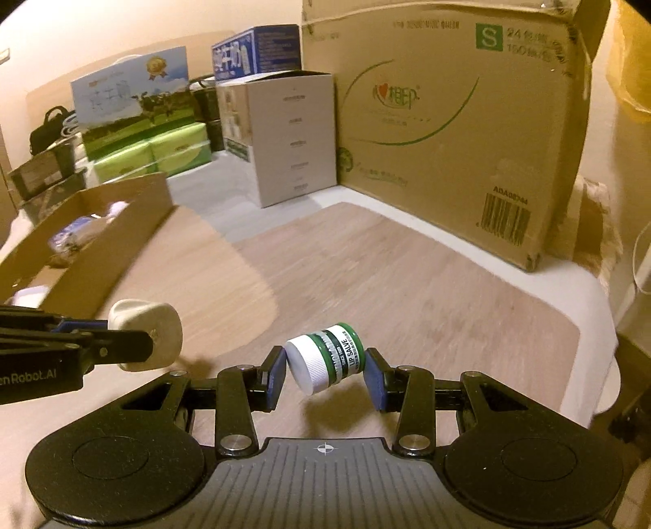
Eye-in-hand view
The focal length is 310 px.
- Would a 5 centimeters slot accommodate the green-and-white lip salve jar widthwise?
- yes
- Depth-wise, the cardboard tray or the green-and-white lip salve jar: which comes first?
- the green-and-white lip salve jar
